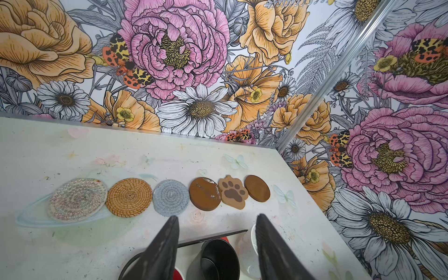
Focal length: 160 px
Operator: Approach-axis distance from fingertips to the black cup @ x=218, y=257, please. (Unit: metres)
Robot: Moving straight along its axis, the tool tip reaches the level of the black cup @ x=218, y=257 after 0.137 metres.
